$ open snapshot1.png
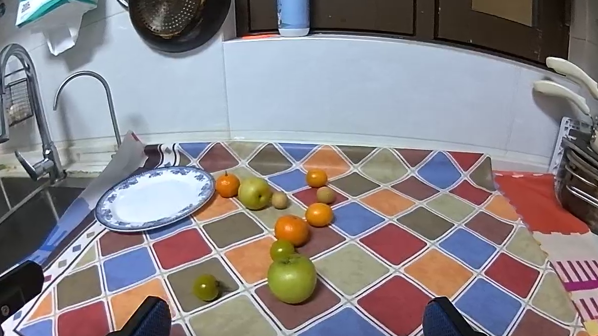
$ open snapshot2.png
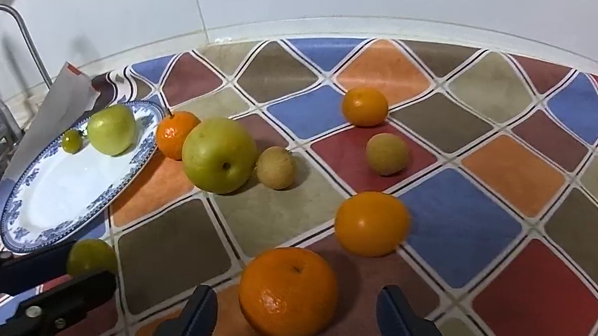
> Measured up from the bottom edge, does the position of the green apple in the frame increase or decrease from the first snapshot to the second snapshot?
increase
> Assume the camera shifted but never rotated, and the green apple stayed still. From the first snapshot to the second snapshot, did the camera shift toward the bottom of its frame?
yes
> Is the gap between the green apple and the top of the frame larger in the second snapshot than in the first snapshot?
no
